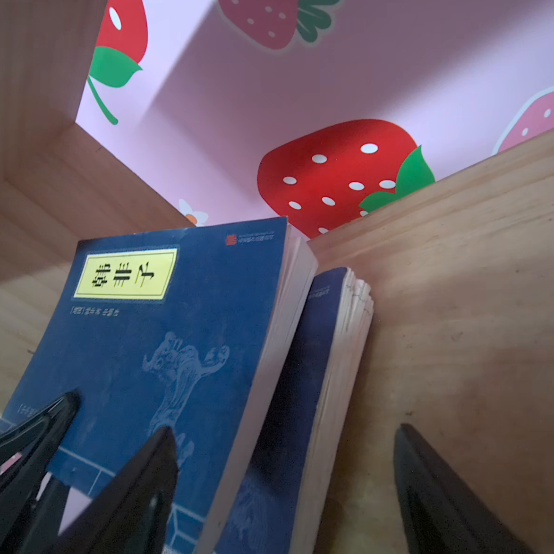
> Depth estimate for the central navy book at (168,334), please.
16.2 cm
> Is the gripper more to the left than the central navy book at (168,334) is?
no
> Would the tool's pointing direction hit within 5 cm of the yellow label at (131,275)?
no
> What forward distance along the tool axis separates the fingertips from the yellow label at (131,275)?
11.0 cm
